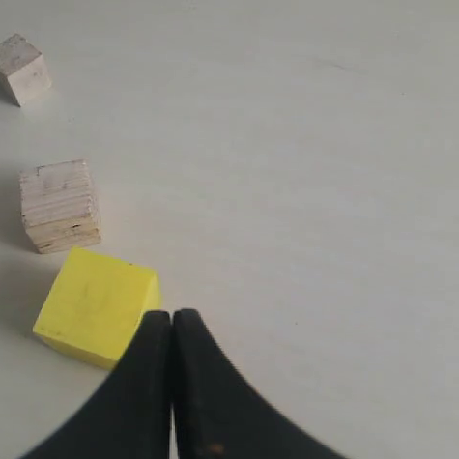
[request] Should a centred tool travel away from or towards the right side of the frame to grab the yellow cube at (98,305)?
[reply] away from
[request] Which way, rightward or leftward in the camera's view, must the yellow cube at (98,305) be slid to knock into the smallest pale cube at (19,67)?
[reply] leftward
[request] Suppose a haze effect is added that grows stronger toward the bottom of the picture; which of the yellow cube at (98,305) or the smallest pale cube at (19,67) looks hazier?
[reply] the yellow cube
